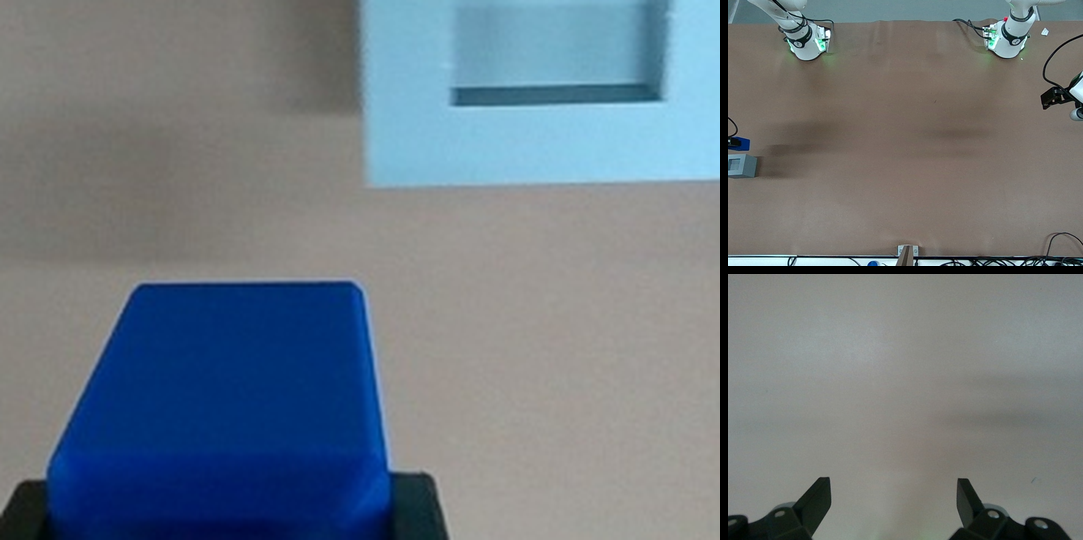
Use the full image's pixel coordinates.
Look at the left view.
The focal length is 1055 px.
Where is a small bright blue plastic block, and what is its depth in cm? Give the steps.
Position in the image: (219, 535)
Edge pixels: (53, 531), (388, 531)
Size in the image = 388 - 53 = 335 px
Actual size ~ 4.3 cm
Distance from the camera = focal length * actual size / size in the image = 1055 * 4.3 / 335 = 13.5 cm
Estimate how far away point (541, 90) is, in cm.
25.0
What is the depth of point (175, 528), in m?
0.134
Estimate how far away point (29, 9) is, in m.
0.319
